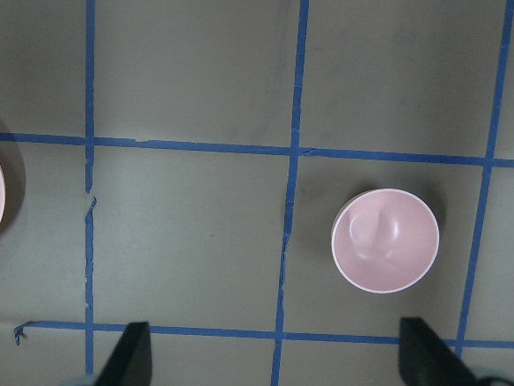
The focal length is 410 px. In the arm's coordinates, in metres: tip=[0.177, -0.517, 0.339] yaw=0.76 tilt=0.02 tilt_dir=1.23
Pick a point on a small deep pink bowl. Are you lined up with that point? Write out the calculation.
Small deep pink bowl: at (385, 233)
Going straight down, the gripper lands at: (250, 203)
Offset right in the image ≈ 0.163 m
Offset up in the image ≈ -0.040 m
Image right, in the arm's axes = (cos(yaw), sin(yaw)) = (cos(0.76), sin(0.76)) = (0.725, 0.689)
Image up, in the arm's axes = (-sin(yaw), cos(yaw)) = (-0.689, 0.725)
Move = offset right × image right + offset up × image up = 0.163 × (0.725, 0.689) + (-0.040) × (-0.689, 0.725) = (0.146, 0.083) m
Goal = tip + move = (0.177, -0.517) + (0.146, 0.083) = (0.323, -0.434) m
Distance to move = √(0.146² + 0.083²) = 0.168 m
Lined up (within 0.02 m)? 0.168 ≥ 0.02, so no
